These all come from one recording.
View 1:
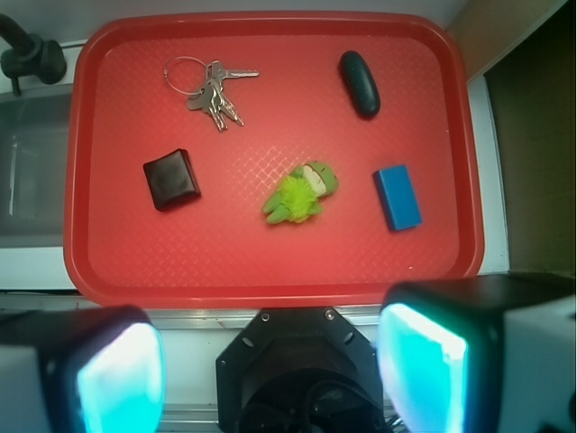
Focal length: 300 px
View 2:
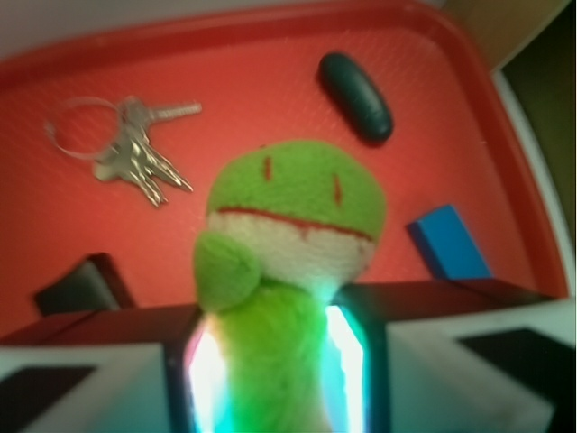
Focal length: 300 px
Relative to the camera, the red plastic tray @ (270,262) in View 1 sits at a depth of 28.6 cm.
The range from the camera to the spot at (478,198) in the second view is 20.9 cm.
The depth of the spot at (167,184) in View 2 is 18.8 cm.
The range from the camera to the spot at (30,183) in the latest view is 18.0 cm.
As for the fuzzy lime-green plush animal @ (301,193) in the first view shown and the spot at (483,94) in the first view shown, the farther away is the spot at (483,94) in the first view shown.
